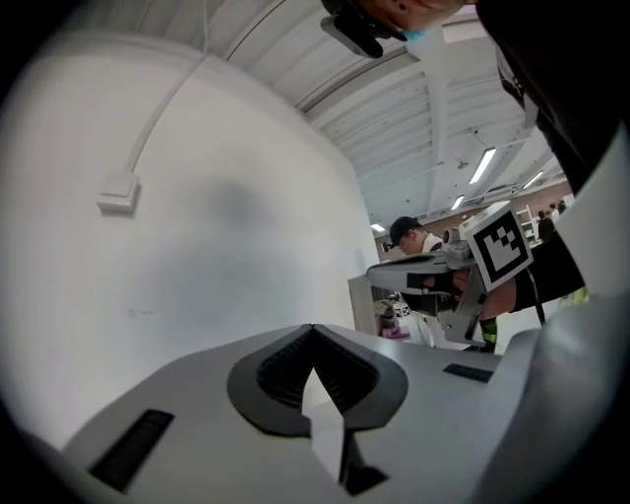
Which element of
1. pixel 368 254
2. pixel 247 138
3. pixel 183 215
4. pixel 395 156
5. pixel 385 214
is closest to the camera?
pixel 183 215

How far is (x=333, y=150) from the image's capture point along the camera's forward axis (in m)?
1.40

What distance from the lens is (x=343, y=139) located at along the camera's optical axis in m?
1.51

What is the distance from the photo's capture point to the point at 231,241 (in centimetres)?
40.6

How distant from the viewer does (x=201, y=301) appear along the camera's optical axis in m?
0.30

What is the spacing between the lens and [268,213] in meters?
0.54

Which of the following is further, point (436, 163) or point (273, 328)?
point (436, 163)

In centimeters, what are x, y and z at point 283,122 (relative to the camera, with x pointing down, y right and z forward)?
(-85.2, -17.6, 77.6)

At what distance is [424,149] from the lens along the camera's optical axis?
1.65 metres

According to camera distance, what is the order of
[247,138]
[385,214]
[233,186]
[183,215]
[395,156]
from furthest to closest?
[385,214] → [395,156] → [247,138] → [233,186] → [183,215]

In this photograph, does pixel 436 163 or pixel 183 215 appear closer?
pixel 183 215

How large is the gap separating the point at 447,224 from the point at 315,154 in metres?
6.08

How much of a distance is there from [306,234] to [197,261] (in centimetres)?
47.2

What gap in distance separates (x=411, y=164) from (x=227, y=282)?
301.6 cm

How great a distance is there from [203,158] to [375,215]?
15.269 feet

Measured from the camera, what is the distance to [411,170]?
7.222 feet

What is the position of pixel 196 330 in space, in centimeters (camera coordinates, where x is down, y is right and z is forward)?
(18.4, -27.2, 27.8)

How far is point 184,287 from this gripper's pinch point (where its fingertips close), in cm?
35.1

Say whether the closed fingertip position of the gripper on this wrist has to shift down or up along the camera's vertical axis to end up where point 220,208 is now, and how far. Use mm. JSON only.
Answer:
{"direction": "up", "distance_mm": 187}

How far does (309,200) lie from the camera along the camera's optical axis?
788mm

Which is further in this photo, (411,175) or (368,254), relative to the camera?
(411,175)

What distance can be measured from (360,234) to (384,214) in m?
3.62

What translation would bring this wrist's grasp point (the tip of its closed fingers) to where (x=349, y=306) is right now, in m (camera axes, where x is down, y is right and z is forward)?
(0.284, 0.236, 0.778)

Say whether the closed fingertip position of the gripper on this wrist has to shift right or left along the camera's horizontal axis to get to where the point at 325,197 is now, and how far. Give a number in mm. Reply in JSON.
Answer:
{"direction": "right", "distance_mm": 86}

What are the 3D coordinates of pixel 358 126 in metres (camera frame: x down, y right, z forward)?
(-1.425, 0.535, 1.328)

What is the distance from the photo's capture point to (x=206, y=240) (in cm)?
34.7

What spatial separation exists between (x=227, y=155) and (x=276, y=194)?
0.24 meters
